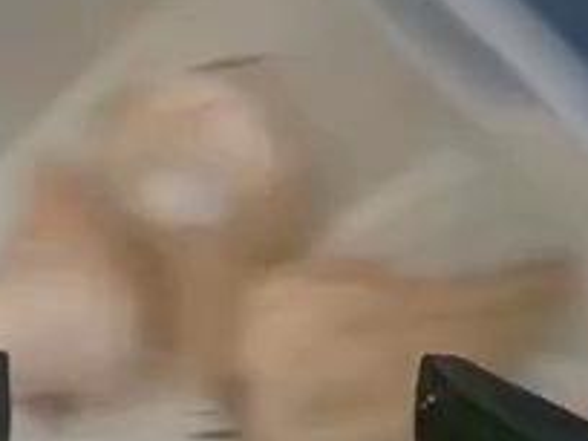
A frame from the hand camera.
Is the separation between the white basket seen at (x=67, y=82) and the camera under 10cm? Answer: no
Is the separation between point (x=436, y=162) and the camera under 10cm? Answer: no
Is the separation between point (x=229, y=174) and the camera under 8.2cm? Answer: no
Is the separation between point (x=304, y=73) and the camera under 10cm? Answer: no
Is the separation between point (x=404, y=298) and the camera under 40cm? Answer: yes
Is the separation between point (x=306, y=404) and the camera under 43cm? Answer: yes
